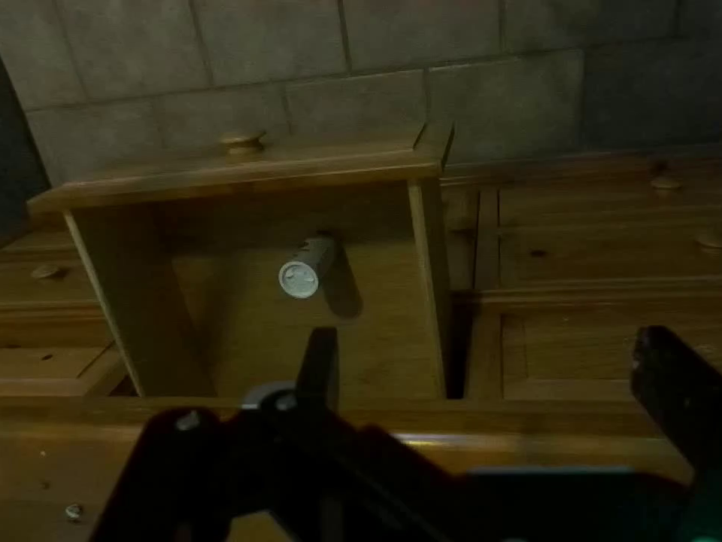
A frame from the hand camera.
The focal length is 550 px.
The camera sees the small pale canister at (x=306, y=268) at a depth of 53.6 centimeters.
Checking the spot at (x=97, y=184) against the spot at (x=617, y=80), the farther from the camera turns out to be the spot at (x=617, y=80).
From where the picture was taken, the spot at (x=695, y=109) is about 101.3 centimeters away.
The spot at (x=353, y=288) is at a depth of 62.8 centimeters.
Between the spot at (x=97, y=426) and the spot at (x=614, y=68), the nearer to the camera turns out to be the spot at (x=97, y=426).
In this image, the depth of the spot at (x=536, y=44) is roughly 101.6 centimeters.
